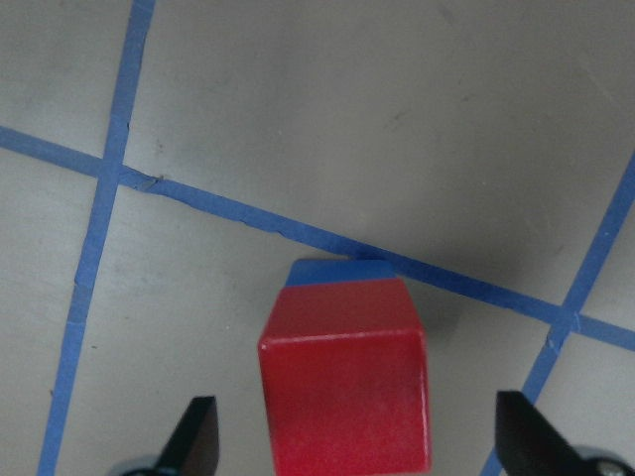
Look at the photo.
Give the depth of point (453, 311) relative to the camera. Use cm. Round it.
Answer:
23
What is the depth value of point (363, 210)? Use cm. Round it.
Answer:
22
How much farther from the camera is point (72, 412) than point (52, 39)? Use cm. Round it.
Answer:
4
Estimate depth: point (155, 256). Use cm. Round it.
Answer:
23
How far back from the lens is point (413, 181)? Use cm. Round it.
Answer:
22
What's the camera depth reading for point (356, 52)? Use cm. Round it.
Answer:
21
